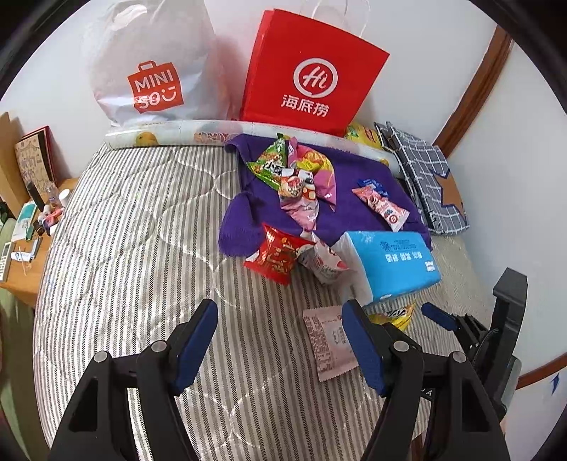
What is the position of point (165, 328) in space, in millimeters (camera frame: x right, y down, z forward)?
(-113, 81, 183)

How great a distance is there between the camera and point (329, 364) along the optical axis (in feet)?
0.644

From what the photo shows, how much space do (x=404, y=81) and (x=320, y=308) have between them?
24.92 inches

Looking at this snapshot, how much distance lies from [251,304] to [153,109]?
0.349m

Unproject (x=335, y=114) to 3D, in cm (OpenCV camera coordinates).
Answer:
(11.5, -27.3, 37.9)

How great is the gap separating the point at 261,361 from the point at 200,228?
171 millimetres

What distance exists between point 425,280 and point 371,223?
0.460 ft

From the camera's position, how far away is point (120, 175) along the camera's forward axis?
0.265m

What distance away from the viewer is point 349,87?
0.324 meters

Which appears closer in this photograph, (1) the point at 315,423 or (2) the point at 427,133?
(1) the point at 315,423

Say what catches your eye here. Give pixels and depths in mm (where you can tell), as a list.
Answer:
- red paper bag [312,70]: 295 mm
- purple cloth [354,170]: 416 mm
- pink-white packet [323,262]: 215 mm
- red packet [276,255]: 217 mm
- cluttered wooden nightstand [21,226]
- white plastic bag [149,70]

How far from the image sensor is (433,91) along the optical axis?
0.412 meters

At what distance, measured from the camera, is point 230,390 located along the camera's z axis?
0.555ft

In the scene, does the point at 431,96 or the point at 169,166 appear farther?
the point at 431,96

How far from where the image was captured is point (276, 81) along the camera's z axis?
0.310 m

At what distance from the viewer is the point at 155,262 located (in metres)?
0.216

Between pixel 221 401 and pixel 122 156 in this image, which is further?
pixel 122 156

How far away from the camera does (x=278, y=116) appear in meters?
0.379
